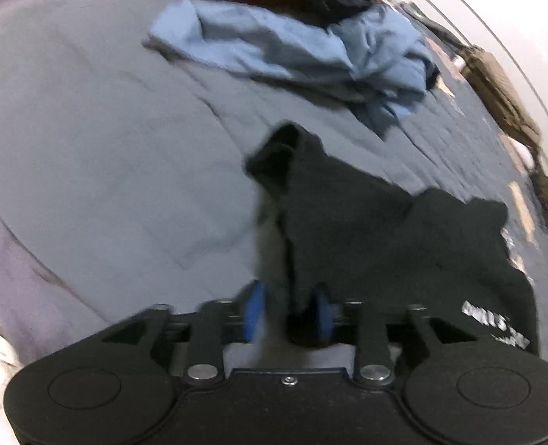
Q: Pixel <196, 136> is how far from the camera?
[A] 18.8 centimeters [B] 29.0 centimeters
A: A
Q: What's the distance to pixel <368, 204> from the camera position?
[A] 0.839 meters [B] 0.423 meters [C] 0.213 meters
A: C
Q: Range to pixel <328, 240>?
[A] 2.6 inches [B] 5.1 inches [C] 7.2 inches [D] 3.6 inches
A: C
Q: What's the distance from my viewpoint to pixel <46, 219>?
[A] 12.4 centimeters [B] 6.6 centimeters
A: A
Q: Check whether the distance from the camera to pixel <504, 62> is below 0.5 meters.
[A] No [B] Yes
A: A
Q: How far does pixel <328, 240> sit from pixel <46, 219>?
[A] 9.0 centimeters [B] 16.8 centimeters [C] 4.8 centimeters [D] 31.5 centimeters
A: B
